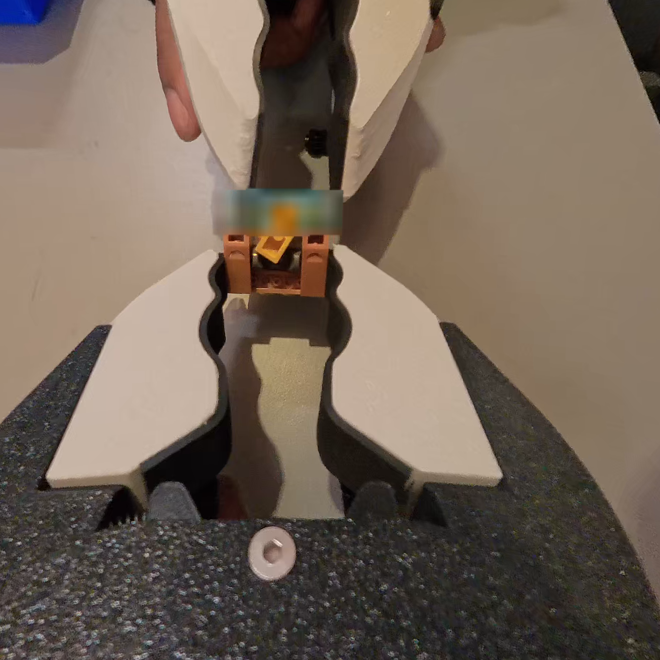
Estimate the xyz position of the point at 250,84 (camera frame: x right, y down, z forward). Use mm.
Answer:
(-21, -65, 95)

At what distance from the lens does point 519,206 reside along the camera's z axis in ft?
0.62

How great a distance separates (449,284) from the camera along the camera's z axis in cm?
17.7

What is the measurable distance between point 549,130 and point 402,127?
7.0 cm

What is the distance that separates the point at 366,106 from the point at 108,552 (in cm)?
11.1

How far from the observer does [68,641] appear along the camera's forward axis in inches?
1.73

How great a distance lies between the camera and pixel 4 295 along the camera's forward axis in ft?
0.51

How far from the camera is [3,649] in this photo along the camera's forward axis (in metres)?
0.04

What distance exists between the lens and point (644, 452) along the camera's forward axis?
0.17 m

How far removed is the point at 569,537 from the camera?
2.53 inches

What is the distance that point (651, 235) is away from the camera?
19.0cm

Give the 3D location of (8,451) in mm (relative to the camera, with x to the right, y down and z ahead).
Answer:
(-54, 20, 62)

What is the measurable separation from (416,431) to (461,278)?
0.386 ft

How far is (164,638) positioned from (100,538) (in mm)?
15

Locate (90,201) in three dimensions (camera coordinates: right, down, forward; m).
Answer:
(-0.116, -0.063, 0.170)

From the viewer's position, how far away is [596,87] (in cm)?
20.9
